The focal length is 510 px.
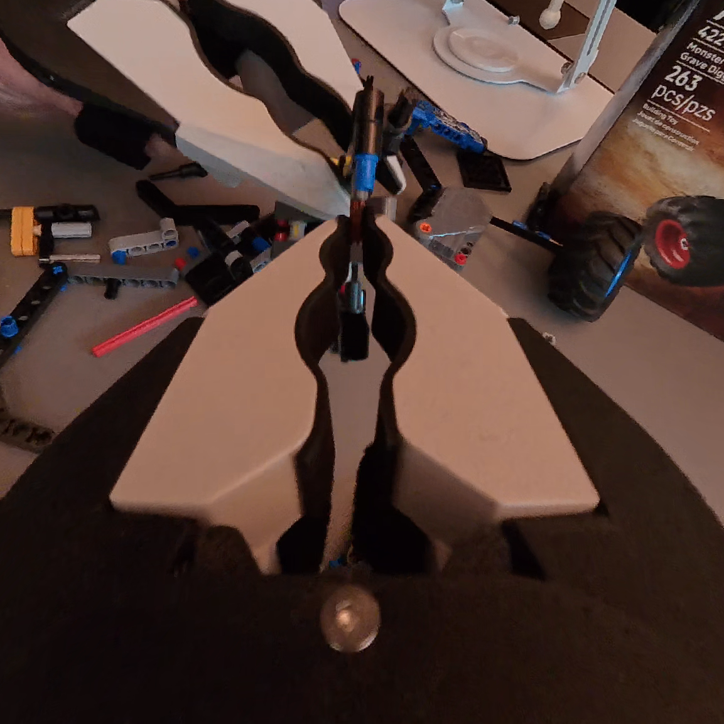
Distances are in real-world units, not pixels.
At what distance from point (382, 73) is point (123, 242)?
0.243m

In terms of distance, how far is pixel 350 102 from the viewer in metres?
0.149

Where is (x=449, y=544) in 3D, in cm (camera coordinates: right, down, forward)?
(1.2, 2.5, 7.9)

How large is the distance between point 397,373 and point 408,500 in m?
0.019

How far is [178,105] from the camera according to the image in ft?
0.435

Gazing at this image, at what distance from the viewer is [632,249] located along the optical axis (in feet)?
0.787

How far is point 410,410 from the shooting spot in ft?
0.258

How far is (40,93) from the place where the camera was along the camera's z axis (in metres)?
0.172

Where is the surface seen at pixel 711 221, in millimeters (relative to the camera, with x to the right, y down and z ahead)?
(172, -70, 242)

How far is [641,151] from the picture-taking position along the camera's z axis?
23.4 cm

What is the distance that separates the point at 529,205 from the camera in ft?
1.039

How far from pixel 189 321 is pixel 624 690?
0.078m

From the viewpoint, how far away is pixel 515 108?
0.360 m

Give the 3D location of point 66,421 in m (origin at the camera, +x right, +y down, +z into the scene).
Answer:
(-0.114, 0.021, 0.201)

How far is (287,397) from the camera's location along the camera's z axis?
0.080 m
